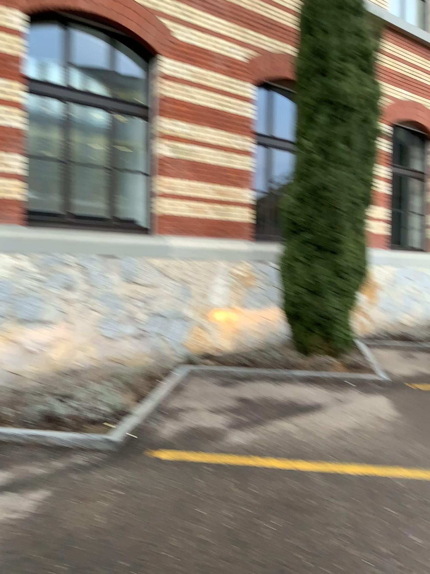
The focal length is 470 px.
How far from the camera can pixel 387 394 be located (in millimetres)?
4820

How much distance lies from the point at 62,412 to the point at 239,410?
1.56 metres

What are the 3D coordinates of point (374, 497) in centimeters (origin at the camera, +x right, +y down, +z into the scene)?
(95, 129, 282)

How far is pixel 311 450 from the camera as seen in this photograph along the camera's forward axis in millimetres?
3477

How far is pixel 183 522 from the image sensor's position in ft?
8.25

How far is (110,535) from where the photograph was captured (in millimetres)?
2359

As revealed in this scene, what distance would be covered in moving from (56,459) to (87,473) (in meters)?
0.33

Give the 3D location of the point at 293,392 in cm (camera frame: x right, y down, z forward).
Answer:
(80, 112, 476)

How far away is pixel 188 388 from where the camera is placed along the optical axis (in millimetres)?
4797

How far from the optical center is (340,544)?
231 centimetres

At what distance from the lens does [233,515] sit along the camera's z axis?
2607 mm

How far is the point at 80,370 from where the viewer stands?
489 centimetres

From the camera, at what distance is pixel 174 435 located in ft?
12.4

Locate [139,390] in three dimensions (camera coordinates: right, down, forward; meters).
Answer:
(-0.72, 1.05, 4.57)

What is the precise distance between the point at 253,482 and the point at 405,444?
4.89 feet
